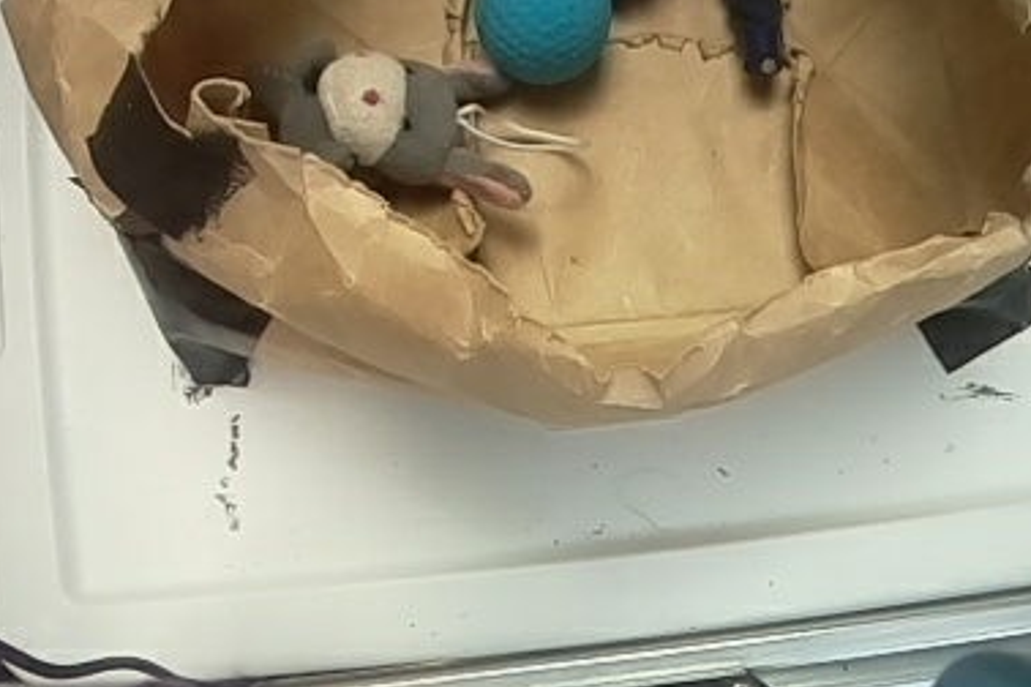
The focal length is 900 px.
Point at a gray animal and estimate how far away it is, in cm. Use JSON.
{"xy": [391, 113], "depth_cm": 25.0}
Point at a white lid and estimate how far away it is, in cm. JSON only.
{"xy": [623, 494], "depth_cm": 28.0}
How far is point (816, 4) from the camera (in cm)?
29.0
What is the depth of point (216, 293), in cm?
20.1
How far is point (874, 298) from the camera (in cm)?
16.0
